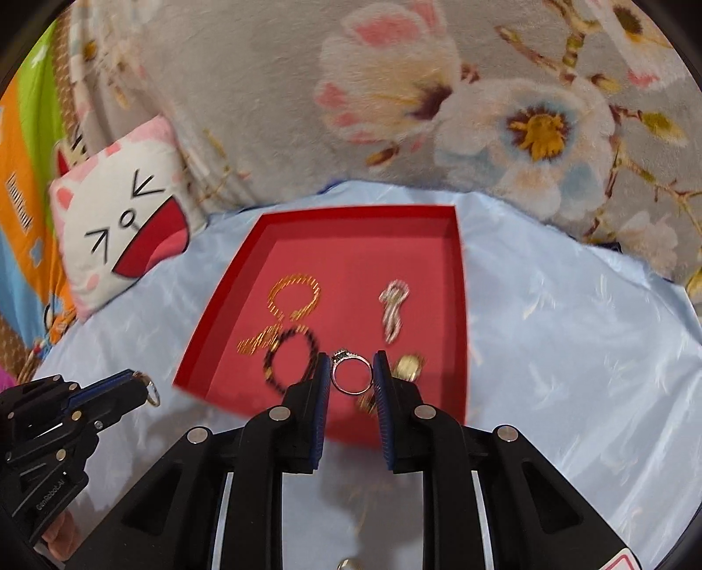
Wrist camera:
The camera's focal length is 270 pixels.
shallower of the point at (451, 346) and the point at (208, 153): point at (451, 346)
range to the point at (542, 375) (centimetres): 19.1
the point at (445, 357) camera distance (centimetres): 22.3
the point at (369, 183) distance to camera (centimetres): 36.2
the point at (369, 183) distance from the point at (184, 402) (centimetres): 36.6
Euclidean distance the point at (451, 346) to the point at (542, 375) (centimetres): 9.3
Euclidean the point at (445, 357)–the point at (534, 428) (centimetres): 10.5
